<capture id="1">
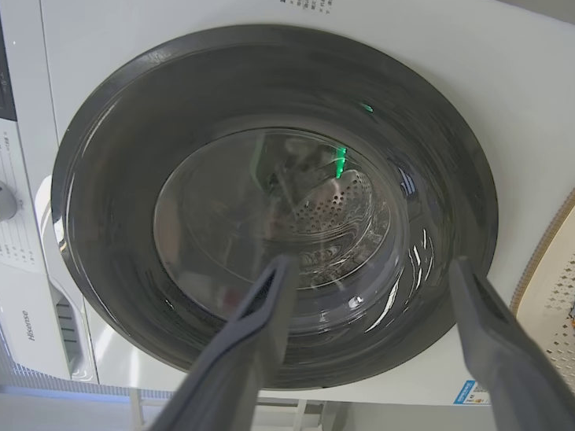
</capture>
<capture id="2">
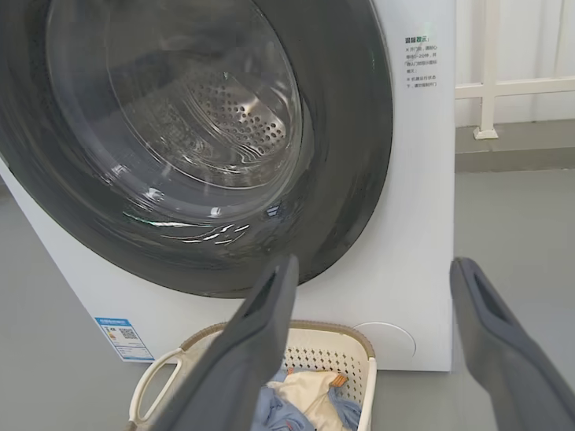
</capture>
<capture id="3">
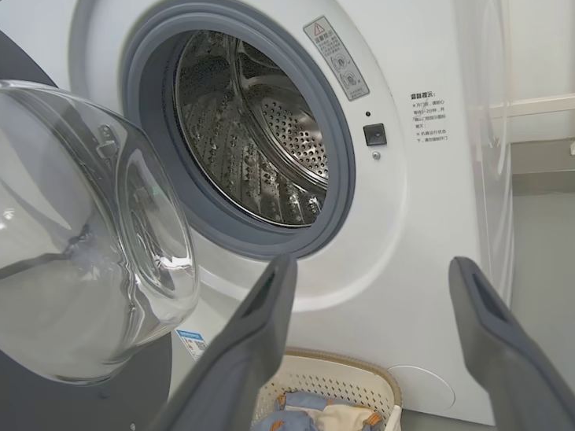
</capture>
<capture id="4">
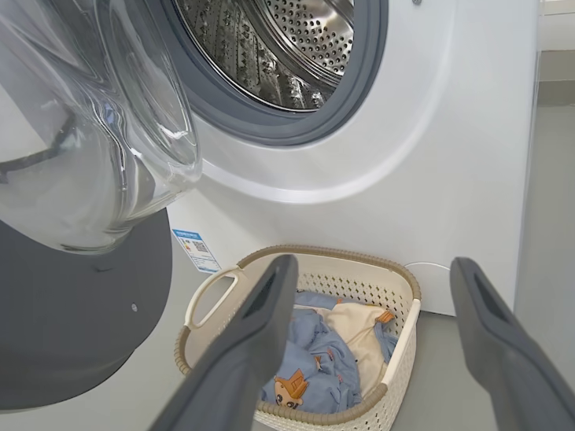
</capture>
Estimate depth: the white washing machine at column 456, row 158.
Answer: 36.8 centimeters
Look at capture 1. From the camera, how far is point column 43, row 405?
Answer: 161.1 centimeters
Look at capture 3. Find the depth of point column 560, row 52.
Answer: 90.8 centimeters
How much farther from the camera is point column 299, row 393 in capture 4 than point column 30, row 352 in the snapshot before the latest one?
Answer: 15.0 centimeters
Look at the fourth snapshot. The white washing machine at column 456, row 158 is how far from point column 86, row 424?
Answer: 63.6 centimeters
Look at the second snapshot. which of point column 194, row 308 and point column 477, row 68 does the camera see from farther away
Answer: Point column 477, row 68
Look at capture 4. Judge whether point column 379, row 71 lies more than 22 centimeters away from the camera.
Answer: Yes
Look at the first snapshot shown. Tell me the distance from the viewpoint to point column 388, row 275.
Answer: 49.4 centimeters
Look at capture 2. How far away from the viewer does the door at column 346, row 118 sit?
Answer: 36.6 centimeters
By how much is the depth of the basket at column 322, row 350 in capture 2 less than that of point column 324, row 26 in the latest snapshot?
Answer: 11.4 centimeters
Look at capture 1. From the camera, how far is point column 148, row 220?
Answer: 45.9 centimeters
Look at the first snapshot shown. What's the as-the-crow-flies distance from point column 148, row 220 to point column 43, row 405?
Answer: 153.1 centimeters
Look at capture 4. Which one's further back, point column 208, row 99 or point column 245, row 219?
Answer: Point column 245, row 219
